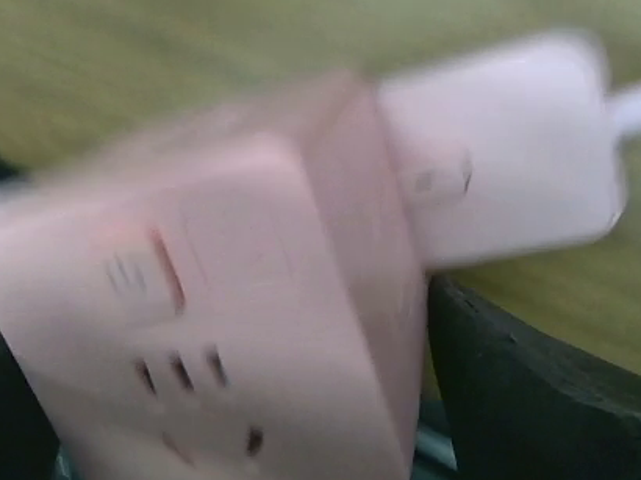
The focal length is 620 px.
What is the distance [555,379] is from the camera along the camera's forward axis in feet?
0.295

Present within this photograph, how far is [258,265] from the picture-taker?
0.087 meters

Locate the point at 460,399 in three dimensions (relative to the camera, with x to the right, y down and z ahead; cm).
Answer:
(2.8, 3.2, 12.6)

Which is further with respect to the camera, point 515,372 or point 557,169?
point 557,169

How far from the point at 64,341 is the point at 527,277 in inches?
4.73

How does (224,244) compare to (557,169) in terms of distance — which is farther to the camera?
(557,169)

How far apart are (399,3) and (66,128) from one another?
11.2 cm

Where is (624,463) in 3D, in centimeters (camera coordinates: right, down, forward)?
(3.1, 2.3, 6.7)

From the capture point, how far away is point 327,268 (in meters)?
0.086

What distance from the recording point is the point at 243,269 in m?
0.088

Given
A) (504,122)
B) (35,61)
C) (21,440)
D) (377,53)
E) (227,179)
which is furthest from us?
(35,61)

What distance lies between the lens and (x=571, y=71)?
13.3 centimetres

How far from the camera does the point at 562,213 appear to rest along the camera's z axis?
0.146m

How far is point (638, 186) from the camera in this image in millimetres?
156

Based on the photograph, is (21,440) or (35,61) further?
(35,61)

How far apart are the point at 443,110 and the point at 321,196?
0.066 metres

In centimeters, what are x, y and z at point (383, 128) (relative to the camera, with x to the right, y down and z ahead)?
(1.5, -2.6, 14.5)

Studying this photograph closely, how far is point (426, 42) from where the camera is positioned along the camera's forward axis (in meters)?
0.160

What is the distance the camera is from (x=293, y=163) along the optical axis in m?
0.082

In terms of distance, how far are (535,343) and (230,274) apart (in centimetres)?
5.3

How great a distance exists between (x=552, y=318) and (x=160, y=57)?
0.439 feet

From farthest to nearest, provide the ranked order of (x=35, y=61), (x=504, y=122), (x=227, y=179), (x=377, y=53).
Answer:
1. (x=35, y=61)
2. (x=377, y=53)
3. (x=504, y=122)
4. (x=227, y=179)

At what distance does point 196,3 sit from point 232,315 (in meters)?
0.116
